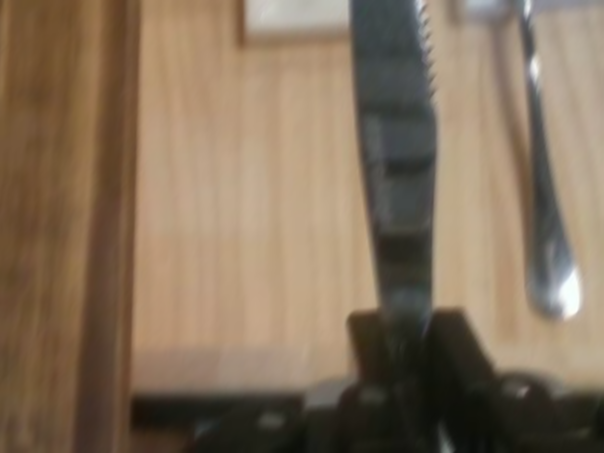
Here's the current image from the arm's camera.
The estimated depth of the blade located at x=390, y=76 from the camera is 162 millimetres.
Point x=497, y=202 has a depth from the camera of 428 millimetres.
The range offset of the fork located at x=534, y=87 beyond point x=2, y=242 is 116 millimetres.
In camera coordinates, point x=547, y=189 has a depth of 427 millimetres.
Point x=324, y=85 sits 440 millimetres from the camera.
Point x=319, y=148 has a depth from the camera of 435 millimetres.
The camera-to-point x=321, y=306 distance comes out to 423 millimetres.
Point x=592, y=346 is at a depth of 408 millimetres.
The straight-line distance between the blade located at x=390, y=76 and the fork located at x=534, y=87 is 290 millimetres.
